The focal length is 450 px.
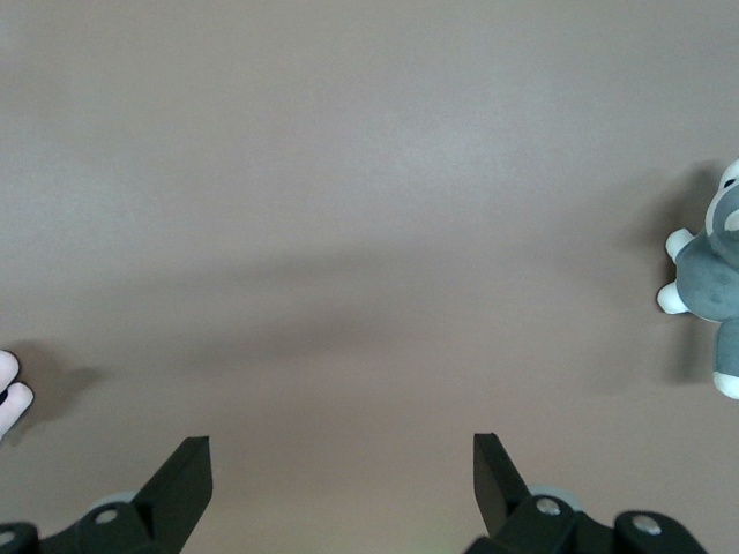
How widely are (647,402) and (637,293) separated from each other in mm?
158

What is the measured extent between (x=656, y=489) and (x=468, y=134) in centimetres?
57.8

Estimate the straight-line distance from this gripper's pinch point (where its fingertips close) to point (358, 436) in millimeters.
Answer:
513

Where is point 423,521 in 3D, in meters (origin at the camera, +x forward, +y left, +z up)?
(0.669, -0.077, -0.365)

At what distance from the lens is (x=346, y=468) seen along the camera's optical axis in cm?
65.7

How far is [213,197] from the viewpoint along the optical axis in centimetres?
59.3

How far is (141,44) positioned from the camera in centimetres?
56.1

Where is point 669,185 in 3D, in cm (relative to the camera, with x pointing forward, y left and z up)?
(56.9, -38.2, 12.0)

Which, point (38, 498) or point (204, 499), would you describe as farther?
point (38, 498)

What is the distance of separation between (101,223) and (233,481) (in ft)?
1.373

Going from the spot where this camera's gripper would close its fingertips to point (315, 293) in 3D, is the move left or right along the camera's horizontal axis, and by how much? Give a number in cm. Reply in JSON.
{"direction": "left", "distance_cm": 6.6}

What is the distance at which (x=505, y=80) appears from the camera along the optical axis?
0.554 m

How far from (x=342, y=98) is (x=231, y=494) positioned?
0.592 metres

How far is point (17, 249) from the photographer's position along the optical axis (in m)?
0.614

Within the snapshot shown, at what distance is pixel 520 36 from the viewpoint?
544 mm

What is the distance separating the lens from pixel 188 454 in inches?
5.42

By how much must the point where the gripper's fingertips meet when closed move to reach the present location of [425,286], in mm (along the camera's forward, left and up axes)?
(441, -83, 49)

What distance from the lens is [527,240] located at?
589 mm

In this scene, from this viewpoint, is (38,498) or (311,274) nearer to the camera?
(311,274)

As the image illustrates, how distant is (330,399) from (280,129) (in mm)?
376

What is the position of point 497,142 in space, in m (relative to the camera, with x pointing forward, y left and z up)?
(0.568, -0.159, 0.174)

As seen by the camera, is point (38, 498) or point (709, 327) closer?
point (709, 327)

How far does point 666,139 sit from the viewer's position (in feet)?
1.834

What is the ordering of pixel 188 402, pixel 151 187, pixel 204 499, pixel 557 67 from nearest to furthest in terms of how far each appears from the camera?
pixel 204 499 < pixel 557 67 < pixel 151 187 < pixel 188 402

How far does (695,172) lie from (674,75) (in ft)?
0.404

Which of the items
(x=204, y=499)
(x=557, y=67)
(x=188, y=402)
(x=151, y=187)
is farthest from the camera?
(x=188, y=402)

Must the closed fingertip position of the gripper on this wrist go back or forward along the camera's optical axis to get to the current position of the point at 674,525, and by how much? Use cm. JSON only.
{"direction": "back", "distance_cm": 6.9}
